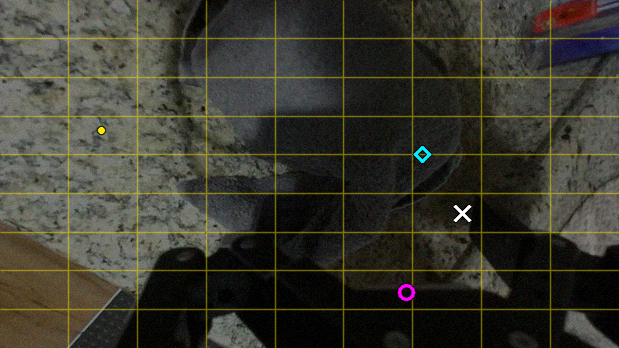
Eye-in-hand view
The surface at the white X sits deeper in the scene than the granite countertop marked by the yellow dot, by 15.4 centimetres.
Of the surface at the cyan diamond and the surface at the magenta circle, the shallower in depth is the surface at the magenta circle.
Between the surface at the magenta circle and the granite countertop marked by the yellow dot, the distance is 27.3 centimetres.
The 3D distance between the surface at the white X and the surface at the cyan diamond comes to 27.6 centimetres.
